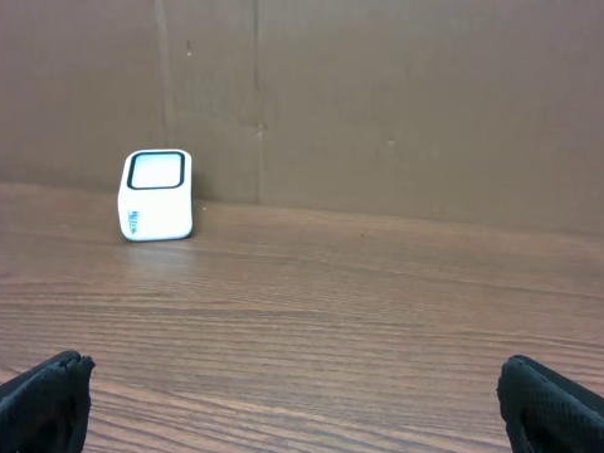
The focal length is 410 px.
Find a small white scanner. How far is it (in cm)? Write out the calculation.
Location: (155, 215)
Edges: (118, 195), (190, 195)
Span in the image = 190 - 118 = 72 px
Actual span ≈ 8.8 cm
Distance from the camera = focal length × actual span / span in the image = 410 × 8.8 / 72 = 50.1 cm
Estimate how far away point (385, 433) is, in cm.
28.8
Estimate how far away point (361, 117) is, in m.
0.573
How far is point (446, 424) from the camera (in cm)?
29.6
